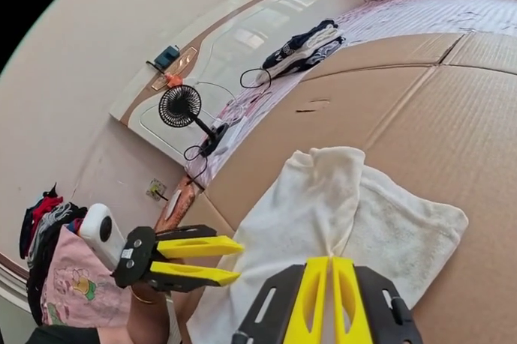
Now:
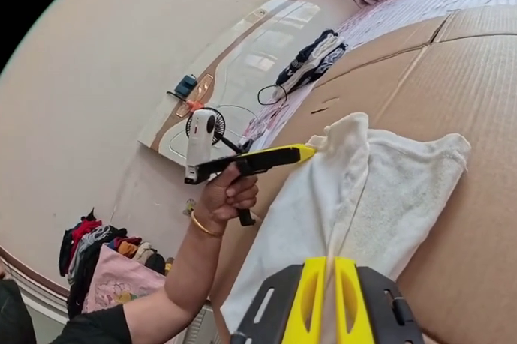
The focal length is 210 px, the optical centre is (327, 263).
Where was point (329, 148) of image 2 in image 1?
[313, 171]
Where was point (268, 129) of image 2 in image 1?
[245, 116]
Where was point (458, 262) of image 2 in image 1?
[433, 336]
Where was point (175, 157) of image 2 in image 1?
[145, 133]
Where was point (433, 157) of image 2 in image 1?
[429, 223]
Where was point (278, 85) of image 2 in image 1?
[263, 68]
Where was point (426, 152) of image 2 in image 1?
[422, 213]
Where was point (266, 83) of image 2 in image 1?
[251, 65]
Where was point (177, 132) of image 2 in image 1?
[150, 106]
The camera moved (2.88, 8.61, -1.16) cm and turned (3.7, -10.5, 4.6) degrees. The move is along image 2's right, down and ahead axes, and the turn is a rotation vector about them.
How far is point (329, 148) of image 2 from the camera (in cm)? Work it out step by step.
Same point in image 1: (313, 171)
Lens distortion: too large to triangulate
Depth by eye ≈ 39.2 cm
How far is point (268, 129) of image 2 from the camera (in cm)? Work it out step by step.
Same point in image 1: (245, 116)
Lens distortion: too large to triangulate
Depth by eye ≈ 109.4 cm
